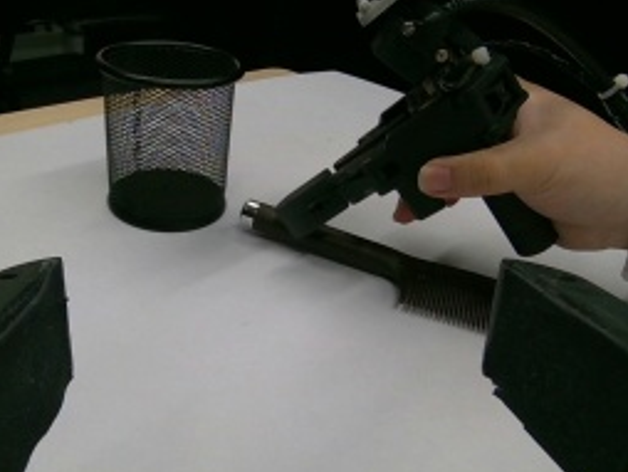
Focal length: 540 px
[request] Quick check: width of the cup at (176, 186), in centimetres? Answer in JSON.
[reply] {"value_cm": 7.5}
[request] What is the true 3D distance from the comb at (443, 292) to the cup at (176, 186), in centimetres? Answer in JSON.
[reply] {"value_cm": 17.6}
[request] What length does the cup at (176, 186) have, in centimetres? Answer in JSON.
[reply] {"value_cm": 12.8}
